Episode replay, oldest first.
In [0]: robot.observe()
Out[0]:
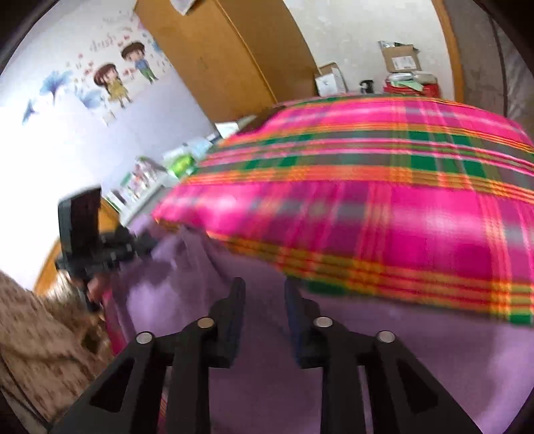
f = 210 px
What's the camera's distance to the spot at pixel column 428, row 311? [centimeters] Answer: approximately 11.5 cm
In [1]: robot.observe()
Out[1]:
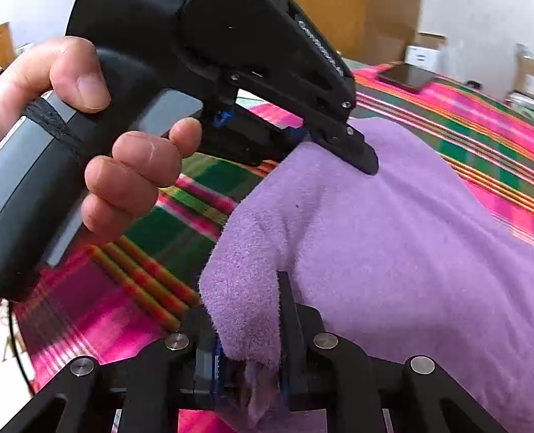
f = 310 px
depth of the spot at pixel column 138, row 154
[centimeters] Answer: approximately 9.6 cm
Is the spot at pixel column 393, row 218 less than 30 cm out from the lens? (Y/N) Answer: Y
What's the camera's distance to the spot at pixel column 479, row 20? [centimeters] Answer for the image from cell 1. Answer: approximately 96.8 cm
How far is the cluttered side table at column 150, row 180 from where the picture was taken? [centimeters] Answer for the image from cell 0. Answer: approximately 111.9 cm
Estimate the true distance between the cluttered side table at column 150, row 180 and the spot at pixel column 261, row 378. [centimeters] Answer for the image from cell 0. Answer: approximately 129.2 cm
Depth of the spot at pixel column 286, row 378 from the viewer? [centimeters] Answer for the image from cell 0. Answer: approximately 12.3 cm
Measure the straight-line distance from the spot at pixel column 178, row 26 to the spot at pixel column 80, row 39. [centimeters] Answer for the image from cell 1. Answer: approximately 3.6 cm
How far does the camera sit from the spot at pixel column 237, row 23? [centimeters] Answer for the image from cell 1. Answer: approximately 9.5 cm
